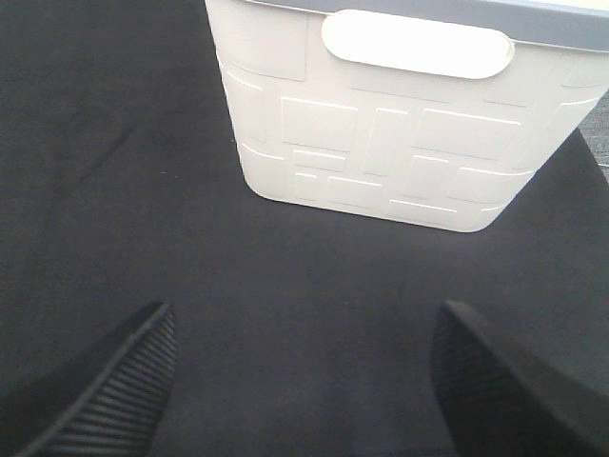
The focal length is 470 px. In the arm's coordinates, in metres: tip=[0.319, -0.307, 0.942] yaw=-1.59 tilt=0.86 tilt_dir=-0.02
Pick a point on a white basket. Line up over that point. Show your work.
White basket: pixel (400, 123)
Going straight down, the gripper lands at: (295, 419)
Gap right in the image ~ 0.061 m
Gap up in the image ~ 0.152 m
Image right, in the arm's axes = (cos(yaw), sin(yaw)) = (cos(-1.59), sin(-1.59)) = (-0.019, -1.000)
Image up, in the arm's axes = (-sin(yaw), cos(yaw)) = (1.000, -0.019)
Move = gap right * image right + gap up * image up = 0.061 * (-0.019, -1.000) + 0.152 * (1.000, -0.019) = (0.151, -0.064) m
New position = tip + move = (0.319, -0.307) + (0.151, -0.064) = (0.470, -0.371) m
Distance to move = sqrt(0.151**2 + (-0.064)**2) = 0.164 m
Lined up before the move (within 0.02 m)? 0.164 >= 0.02, so no
